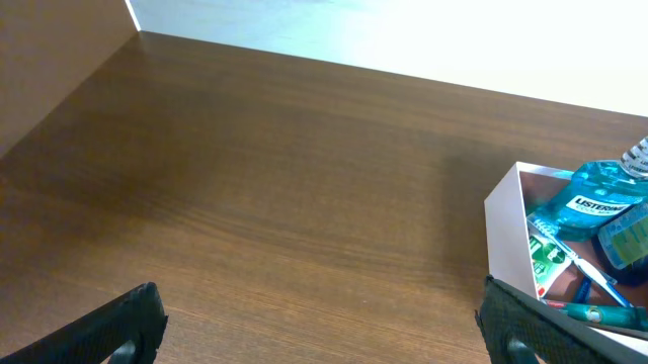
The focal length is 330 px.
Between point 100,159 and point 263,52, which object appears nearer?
point 100,159

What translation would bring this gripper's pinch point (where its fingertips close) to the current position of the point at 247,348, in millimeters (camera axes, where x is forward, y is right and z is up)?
(260, -83, -146)

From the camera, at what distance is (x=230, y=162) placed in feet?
1.660

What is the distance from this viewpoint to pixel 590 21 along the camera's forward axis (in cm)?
50.7

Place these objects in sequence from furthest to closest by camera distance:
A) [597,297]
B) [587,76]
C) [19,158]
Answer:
[587,76]
[19,158]
[597,297]

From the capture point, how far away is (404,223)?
45.6cm

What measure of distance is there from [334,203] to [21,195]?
43.9cm

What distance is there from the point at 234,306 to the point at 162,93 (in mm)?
419

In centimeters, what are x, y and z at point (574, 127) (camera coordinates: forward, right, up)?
(58.3, 44.8, 9.9)

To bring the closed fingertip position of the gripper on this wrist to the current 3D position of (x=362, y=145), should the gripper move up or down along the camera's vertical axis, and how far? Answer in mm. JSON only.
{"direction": "up", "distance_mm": 96}

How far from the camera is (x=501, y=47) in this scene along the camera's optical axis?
1.864 feet

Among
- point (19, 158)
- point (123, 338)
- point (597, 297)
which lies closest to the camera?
point (123, 338)

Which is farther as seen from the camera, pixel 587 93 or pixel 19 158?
pixel 587 93

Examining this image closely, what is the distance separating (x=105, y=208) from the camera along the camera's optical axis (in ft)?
1.470

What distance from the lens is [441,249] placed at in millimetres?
435

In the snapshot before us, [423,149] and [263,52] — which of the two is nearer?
[423,149]

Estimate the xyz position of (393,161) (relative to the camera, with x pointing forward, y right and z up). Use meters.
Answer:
(0.521, 0.109, 0.034)

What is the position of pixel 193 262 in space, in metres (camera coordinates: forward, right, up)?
(0.409, -0.163, -0.099)

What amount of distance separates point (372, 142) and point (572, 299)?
340 mm

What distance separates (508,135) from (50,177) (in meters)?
0.729

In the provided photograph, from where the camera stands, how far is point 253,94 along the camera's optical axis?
0.602 meters

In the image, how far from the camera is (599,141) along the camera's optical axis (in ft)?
1.859

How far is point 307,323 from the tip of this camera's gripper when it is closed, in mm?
306

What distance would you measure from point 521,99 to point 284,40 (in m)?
0.477

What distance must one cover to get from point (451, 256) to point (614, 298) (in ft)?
0.610

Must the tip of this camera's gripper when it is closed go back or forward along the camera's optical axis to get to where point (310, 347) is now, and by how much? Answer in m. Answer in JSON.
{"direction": "forward", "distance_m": 0.264}

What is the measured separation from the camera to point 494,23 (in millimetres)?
541
